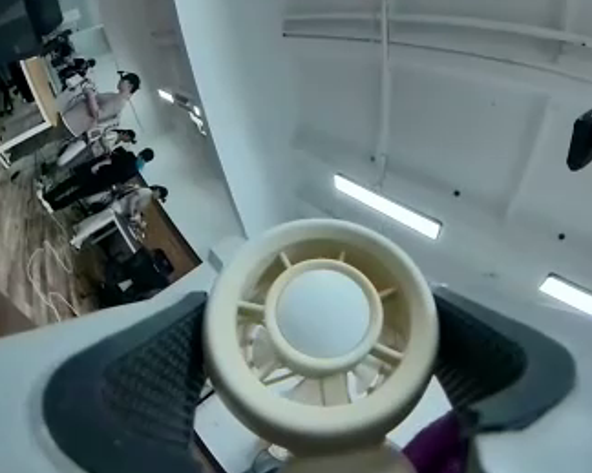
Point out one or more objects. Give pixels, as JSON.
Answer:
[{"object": "small cream hand-held fan", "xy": [324, 342]}]

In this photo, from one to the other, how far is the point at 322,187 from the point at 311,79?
1.561 m

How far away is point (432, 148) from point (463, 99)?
0.627 metres

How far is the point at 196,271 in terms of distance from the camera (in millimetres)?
4115

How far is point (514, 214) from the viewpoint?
2.225m

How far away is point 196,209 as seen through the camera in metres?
4.775

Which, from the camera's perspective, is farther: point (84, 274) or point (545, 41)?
point (84, 274)

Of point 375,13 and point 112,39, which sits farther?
point 112,39

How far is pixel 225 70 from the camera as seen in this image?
254.9 cm

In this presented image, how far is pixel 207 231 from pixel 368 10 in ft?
12.847

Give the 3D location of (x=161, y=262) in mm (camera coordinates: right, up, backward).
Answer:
(-1454, -326, -2950)

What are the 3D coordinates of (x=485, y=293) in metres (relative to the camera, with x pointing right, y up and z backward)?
(2.128, -0.757, -2.865)

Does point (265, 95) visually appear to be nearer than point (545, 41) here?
No

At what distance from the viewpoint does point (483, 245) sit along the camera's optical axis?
8.372 ft

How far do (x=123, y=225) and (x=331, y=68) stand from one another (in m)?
3.508

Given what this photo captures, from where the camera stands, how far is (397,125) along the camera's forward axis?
261.5 centimetres

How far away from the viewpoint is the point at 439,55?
175.1 centimetres

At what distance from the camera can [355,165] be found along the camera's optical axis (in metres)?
3.271
